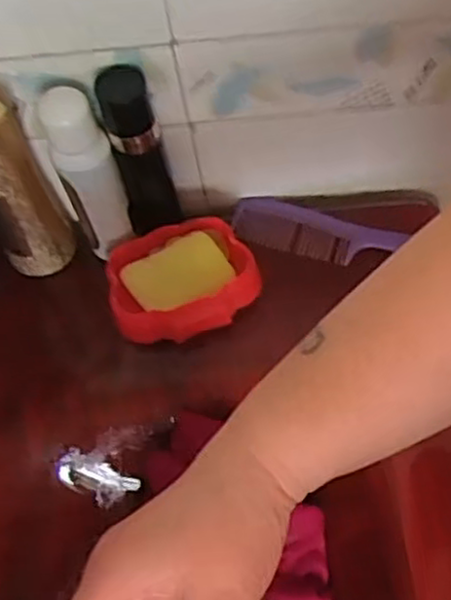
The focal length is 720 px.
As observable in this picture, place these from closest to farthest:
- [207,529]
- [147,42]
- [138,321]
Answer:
[207,529] < [147,42] < [138,321]

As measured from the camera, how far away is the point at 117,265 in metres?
0.604

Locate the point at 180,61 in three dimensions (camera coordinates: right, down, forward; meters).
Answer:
(-0.028, -0.163, 0.533)

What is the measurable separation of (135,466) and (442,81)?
0.377 meters

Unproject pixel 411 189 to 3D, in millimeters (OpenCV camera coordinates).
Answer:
(167, -98, 645)

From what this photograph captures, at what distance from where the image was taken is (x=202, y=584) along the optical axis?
28.2 centimetres

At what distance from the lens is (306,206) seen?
65.3cm

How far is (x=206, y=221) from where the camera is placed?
612mm

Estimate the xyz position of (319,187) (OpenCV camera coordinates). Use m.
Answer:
(0.084, -0.098, 0.648)

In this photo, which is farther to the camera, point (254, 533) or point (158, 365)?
point (158, 365)

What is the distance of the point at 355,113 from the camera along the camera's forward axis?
57.7cm

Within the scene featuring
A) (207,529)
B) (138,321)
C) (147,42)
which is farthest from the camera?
(138,321)

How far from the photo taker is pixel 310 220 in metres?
0.638

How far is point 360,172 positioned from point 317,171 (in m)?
0.039

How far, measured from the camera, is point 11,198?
0.563 m

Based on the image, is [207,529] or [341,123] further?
[341,123]

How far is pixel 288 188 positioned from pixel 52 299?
8.93 inches

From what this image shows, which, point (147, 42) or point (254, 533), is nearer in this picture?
point (254, 533)

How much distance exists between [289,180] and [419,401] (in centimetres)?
35.4

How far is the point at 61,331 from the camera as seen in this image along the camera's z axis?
66.2 centimetres

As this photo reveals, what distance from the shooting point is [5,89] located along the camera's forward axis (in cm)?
55.0

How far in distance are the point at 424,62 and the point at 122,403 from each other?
1.146ft

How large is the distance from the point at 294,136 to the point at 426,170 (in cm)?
12.3
